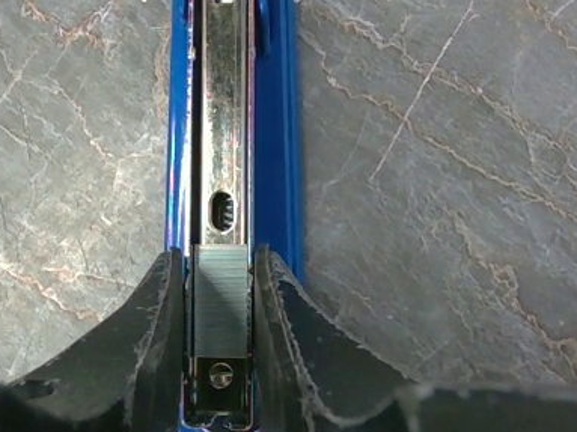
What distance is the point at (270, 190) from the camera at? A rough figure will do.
0.16 meters
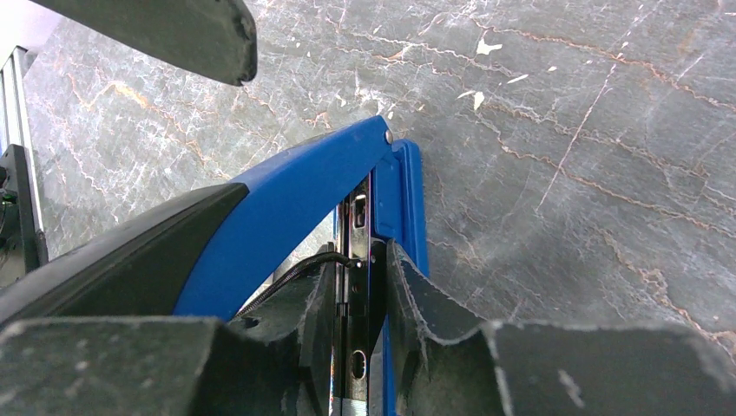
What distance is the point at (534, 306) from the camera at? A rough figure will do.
0.13 meters
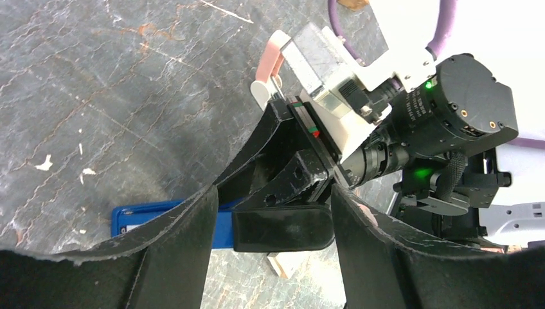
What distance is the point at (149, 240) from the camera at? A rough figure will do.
0.08 meters
